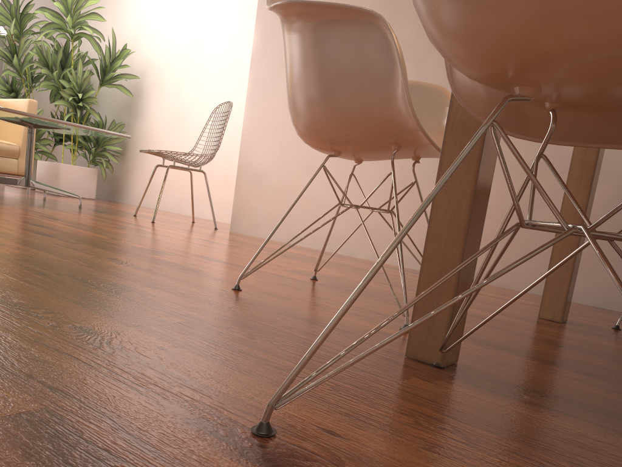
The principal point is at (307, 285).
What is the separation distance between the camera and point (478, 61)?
0.53 meters

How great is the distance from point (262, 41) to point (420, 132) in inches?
103

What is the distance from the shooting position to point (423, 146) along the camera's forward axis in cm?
135

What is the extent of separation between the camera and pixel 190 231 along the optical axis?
318 cm

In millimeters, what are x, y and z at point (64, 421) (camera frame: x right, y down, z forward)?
(-250, 140, 553)

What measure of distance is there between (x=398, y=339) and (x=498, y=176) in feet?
5.69

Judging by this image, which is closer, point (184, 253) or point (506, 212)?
point (184, 253)

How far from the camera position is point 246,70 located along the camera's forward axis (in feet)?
14.9

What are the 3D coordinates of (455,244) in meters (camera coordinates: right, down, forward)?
(0.26, -0.07, 0.95)

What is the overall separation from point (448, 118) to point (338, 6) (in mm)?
445

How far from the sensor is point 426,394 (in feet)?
2.65

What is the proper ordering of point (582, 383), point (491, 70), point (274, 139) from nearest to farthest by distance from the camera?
1. point (491, 70)
2. point (582, 383)
3. point (274, 139)

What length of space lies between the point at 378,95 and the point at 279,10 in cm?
33

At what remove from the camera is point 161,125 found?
17.2ft

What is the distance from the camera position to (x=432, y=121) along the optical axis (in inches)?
66.4

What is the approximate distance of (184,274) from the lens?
1.60 m

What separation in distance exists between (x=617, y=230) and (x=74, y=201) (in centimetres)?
406

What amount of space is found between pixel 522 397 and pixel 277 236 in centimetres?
269

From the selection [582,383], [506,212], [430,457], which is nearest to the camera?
[430,457]

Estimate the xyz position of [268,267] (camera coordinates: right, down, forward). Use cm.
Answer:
(-15, -7, 206)

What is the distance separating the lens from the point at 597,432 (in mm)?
755

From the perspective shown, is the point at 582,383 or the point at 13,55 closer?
the point at 582,383

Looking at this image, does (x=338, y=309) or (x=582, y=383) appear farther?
(x=338, y=309)
